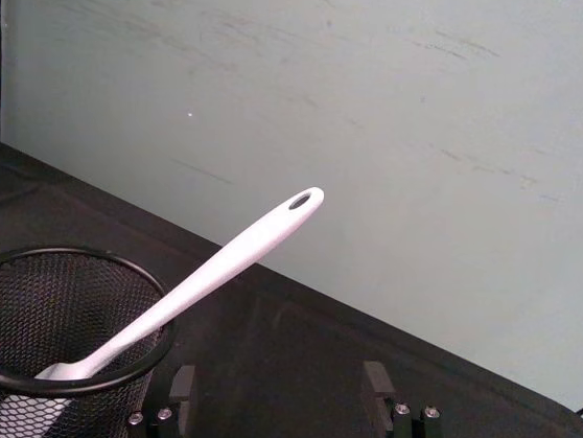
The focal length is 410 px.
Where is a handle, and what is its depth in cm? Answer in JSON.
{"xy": [271, 229], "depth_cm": 16.9}
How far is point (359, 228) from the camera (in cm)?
72.0
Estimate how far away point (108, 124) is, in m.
0.791
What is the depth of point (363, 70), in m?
0.625
